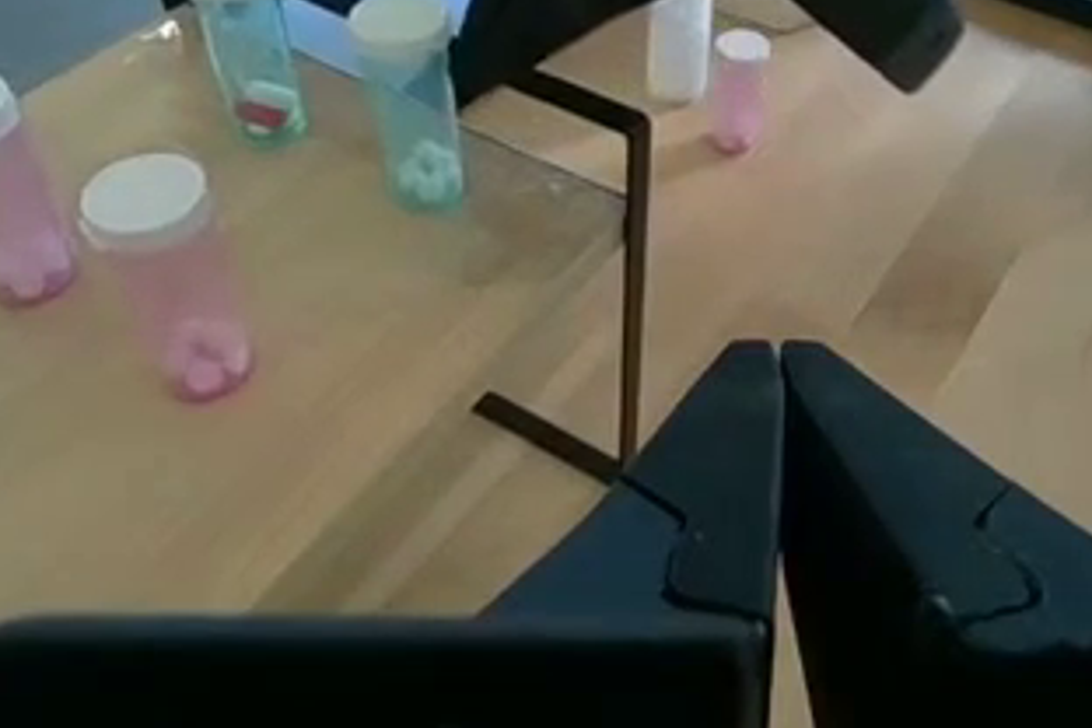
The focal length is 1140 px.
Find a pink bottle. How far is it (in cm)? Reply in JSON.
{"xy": [740, 89], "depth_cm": 57.5}
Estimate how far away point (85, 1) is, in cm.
217.9
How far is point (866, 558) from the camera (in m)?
0.071
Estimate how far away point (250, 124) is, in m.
0.360
